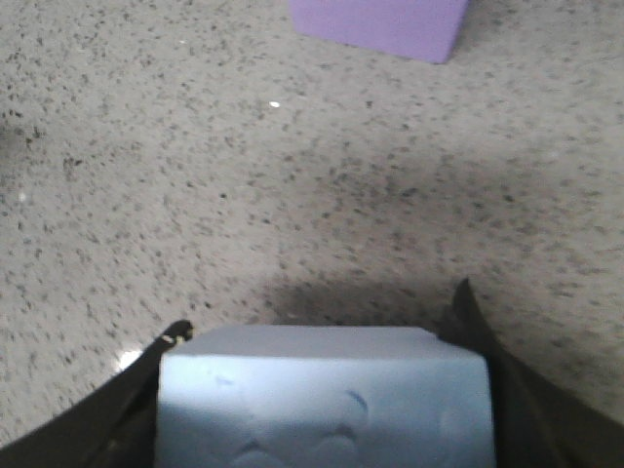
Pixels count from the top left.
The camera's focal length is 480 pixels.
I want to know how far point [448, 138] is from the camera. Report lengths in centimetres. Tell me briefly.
About 17.8 cm.
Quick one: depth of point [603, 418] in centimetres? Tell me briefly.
About 7.2 cm.
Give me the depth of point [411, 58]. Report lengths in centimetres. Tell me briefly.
Close to 18.4 cm.
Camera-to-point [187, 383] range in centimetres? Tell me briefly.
Close to 8.5 cm.
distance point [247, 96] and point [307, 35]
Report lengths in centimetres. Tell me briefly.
Around 3.4 cm.
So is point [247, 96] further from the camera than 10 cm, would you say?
Yes.
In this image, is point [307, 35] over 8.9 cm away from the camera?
Yes.
